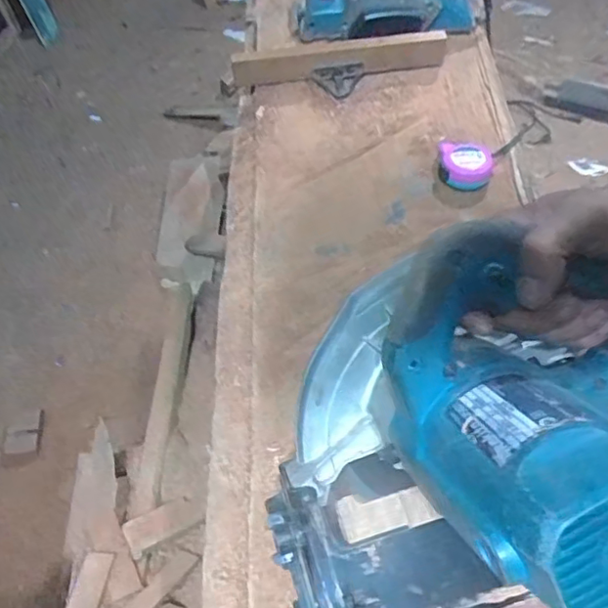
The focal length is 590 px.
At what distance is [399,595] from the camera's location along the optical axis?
397 mm

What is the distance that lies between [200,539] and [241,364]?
0.910ft

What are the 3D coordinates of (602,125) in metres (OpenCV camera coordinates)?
(1.043, -0.623, 2.051)

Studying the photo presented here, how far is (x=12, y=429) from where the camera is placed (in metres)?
1.511

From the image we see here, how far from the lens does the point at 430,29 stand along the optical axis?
0.918 m

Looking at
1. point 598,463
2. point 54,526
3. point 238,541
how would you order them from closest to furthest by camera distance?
point 598,463 < point 238,541 < point 54,526

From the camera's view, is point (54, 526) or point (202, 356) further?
point (54, 526)

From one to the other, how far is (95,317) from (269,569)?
52.46 inches

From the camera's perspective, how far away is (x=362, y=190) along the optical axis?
0.798 metres

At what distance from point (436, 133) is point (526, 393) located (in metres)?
0.617

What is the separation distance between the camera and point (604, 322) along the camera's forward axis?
32.5 cm

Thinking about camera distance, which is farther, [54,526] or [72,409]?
[72,409]

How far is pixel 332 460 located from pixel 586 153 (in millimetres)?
1884

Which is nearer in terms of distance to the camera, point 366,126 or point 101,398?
point 366,126

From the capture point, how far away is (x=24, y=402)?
1555 mm

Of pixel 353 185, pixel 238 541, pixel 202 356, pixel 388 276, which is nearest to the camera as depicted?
pixel 388 276

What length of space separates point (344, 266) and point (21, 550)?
1.071m

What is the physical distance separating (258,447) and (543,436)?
0.389 meters

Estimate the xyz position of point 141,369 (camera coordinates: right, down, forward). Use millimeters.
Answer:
(-453, 184, 1637)

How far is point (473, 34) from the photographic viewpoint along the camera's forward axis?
0.953 m

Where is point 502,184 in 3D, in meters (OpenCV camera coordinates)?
(0.266, -0.160, 0.785)

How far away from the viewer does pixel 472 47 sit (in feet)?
3.063

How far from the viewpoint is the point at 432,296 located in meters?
0.315
